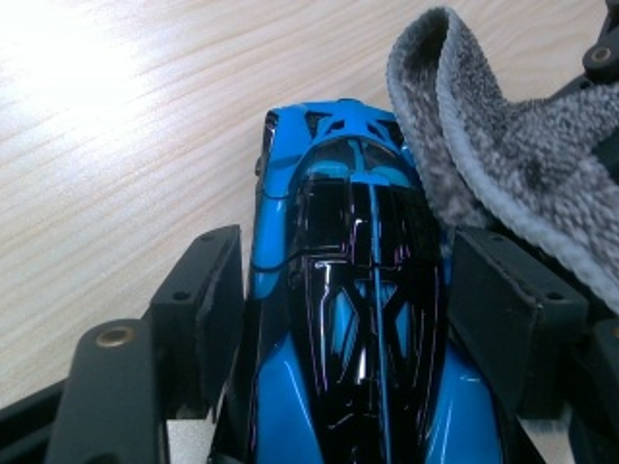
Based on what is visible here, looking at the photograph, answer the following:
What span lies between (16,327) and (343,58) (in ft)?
0.598

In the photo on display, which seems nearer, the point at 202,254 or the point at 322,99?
the point at 202,254

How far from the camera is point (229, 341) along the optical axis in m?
0.083

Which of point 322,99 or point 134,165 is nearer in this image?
point 134,165

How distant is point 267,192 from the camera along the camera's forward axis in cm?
12.8

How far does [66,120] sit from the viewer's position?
167 millimetres

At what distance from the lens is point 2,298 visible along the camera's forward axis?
0.123 m

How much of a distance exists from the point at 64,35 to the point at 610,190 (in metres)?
0.231

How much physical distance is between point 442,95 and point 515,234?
0.050m

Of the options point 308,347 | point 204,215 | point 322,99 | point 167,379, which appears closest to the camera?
point 167,379

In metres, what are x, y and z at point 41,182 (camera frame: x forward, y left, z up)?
(0.148, 0.096, 0.018)

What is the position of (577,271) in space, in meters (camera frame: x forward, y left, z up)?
(0.084, -0.054, -0.008)

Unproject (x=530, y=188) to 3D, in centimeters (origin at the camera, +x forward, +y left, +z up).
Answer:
(11.2, -5.9, 1.2)

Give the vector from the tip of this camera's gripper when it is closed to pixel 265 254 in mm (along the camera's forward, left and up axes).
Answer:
(0, 20, 2)

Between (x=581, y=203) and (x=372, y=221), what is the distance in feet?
0.175

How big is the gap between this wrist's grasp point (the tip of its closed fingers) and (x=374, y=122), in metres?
0.066

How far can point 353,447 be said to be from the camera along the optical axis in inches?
3.37

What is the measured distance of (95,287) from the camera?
5.04 inches

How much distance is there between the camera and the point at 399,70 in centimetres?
14.8

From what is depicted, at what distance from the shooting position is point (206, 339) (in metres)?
0.070

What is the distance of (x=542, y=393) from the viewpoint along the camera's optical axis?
68mm

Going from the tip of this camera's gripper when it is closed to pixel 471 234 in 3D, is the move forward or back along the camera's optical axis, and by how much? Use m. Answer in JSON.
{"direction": "back", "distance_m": 0.025}

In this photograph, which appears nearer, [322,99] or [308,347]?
[308,347]

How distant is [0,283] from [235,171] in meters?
0.084

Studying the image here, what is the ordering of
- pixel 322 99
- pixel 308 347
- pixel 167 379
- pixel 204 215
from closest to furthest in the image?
1. pixel 167 379
2. pixel 308 347
3. pixel 204 215
4. pixel 322 99

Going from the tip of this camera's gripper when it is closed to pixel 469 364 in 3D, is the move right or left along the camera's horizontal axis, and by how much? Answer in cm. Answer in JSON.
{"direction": "right", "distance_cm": 2.8}
